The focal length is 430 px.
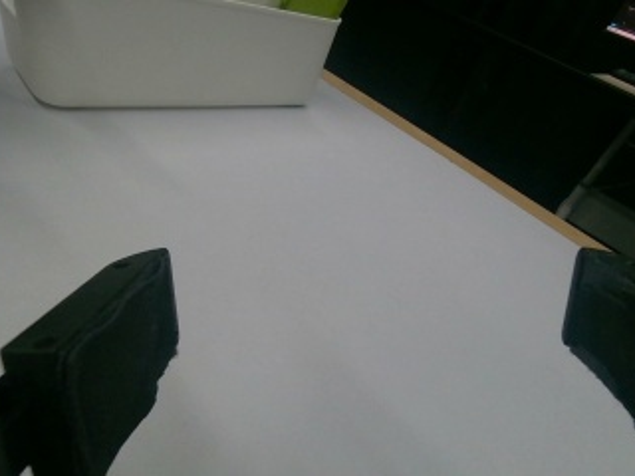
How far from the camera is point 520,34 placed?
143.3cm

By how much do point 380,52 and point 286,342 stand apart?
1590mm

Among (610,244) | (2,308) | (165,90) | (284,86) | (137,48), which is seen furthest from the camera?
(610,244)

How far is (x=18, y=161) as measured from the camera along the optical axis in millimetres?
261

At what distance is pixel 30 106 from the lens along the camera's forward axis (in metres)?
0.313

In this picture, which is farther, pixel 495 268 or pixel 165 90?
pixel 165 90

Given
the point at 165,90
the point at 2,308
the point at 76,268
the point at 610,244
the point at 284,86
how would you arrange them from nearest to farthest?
1. the point at 2,308
2. the point at 76,268
3. the point at 165,90
4. the point at 284,86
5. the point at 610,244

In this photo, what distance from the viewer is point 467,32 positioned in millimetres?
1163

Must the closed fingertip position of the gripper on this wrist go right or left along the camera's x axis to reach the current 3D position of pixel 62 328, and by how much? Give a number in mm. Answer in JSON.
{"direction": "left", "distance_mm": 49}

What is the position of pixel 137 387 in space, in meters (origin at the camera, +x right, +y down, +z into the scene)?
(-0.030, 0.025, 0.074)

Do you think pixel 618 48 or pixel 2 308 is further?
pixel 618 48

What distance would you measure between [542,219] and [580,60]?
1320 mm

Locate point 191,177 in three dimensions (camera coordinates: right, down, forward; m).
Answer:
(-0.087, -0.042, 0.303)

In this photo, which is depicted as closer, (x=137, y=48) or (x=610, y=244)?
(x=137, y=48)

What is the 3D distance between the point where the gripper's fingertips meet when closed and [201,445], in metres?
0.105

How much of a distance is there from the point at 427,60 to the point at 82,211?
4.980ft

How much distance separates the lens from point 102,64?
1.032ft

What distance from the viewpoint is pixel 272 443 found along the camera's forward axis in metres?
0.173

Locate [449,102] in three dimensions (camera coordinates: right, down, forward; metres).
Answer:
(0.483, -0.497, 1.560)

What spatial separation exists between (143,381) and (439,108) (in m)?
1.664

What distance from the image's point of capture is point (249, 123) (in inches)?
15.74

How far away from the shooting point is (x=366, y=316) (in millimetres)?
246

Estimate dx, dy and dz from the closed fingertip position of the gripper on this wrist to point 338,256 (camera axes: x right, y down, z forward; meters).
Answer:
(0.002, 0.006, 0.171)

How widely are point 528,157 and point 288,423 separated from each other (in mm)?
1760

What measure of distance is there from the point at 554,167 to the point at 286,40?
155.7 cm

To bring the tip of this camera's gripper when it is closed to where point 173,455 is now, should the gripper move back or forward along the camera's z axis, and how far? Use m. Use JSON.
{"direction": "forward", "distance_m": 0.046}

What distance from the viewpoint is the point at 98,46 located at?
0.305 m
